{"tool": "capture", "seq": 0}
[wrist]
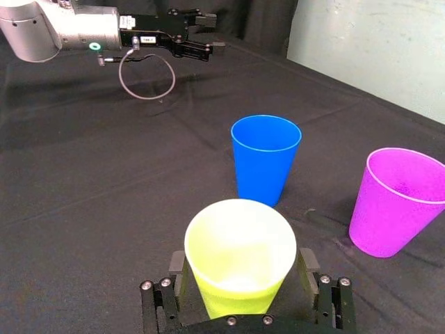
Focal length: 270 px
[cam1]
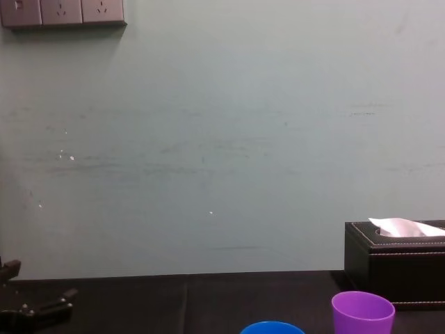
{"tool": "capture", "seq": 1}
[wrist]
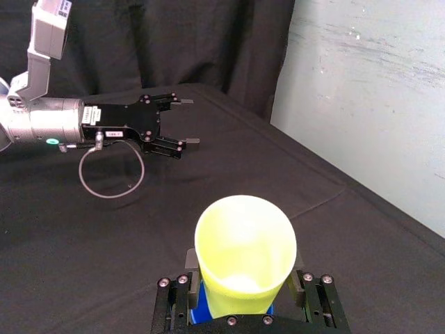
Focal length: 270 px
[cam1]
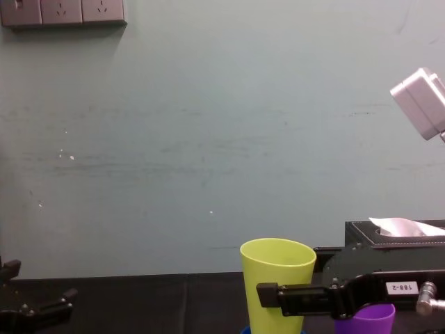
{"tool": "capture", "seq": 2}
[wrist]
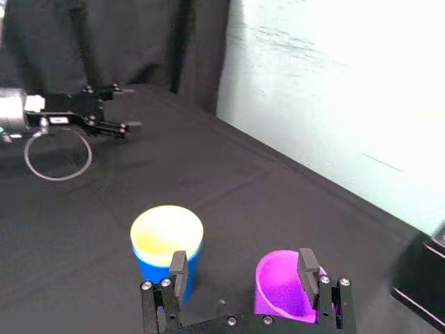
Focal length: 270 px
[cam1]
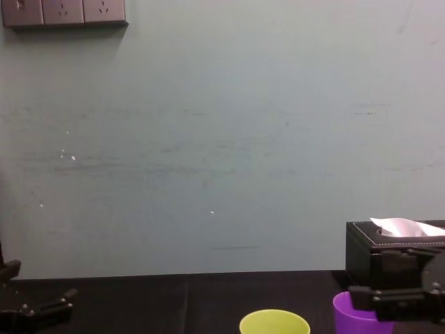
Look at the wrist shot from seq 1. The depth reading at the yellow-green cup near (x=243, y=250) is 18.4 centimeters.
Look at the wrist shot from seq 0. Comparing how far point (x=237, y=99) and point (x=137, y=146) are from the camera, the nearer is point (x=137, y=146).
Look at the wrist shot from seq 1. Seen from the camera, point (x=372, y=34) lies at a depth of 66.4 centimeters.
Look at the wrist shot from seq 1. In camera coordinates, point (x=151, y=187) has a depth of 44.4 centimeters.
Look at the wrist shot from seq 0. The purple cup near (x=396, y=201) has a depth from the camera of 19.3 centimeters.
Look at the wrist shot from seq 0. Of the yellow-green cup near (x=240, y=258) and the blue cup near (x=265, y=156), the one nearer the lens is the yellow-green cup.
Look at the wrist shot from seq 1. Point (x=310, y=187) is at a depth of 47.2 centimeters.
